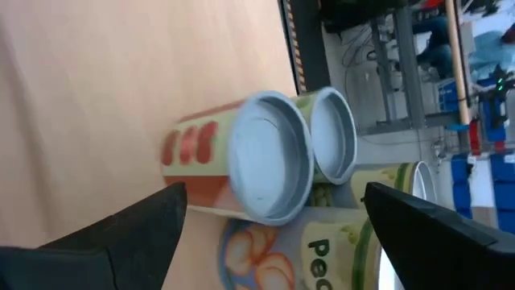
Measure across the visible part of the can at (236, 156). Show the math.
True size ≈ 5.9 cm
Endpoints: (220, 107), (258, 221)
Size in the image = sqrt((258 - 220)^2 + (221 - 107)^2) = 120 px
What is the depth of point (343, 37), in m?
2.347
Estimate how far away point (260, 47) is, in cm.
21.6
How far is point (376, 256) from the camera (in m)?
0.110
